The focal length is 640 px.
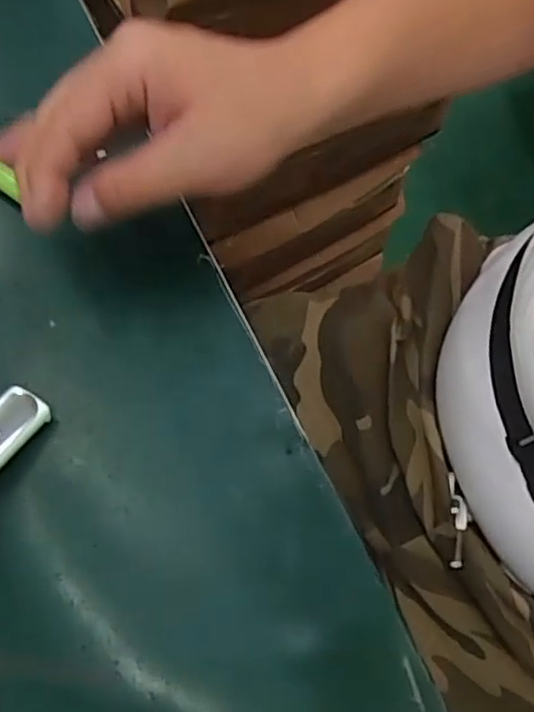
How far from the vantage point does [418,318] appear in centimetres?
47.6

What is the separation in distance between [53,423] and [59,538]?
2.29 inches

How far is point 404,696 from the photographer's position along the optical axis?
28.3 centimetres

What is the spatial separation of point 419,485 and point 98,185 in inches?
10.91

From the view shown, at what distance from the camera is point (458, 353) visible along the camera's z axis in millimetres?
441

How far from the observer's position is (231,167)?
0.971 ft

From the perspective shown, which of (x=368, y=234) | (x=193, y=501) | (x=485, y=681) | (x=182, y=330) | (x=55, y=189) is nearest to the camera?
(x=55, y=189)

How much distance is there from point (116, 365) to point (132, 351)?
12mm

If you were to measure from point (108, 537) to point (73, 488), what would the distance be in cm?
3.0

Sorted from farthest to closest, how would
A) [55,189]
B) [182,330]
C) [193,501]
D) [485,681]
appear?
[485,681] > [182,330] > [193,501] > [55,189]

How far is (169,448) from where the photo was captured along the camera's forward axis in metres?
0.33

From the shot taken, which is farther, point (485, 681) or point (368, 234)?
point (368, 234)

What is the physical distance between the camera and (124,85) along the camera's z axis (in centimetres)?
27.4

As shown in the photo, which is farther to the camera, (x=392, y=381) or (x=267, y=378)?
(x=392, y=381)

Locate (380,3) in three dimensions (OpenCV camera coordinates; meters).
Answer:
(0.054, -0.171, 0.325)

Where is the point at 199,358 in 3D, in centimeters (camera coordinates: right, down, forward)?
(-3.7, 0.2, 34.5)

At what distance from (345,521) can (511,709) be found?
0.21 m

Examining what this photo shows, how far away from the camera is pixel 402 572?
1.474 ft

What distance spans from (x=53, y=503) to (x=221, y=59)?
0.22 metres

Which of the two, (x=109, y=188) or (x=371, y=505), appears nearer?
(x=109, y=188)

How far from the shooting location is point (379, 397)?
47.0cm

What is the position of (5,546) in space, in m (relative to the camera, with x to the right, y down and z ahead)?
(-0.125, 0.091, 0.295)

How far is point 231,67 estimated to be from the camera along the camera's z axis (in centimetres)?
29.2
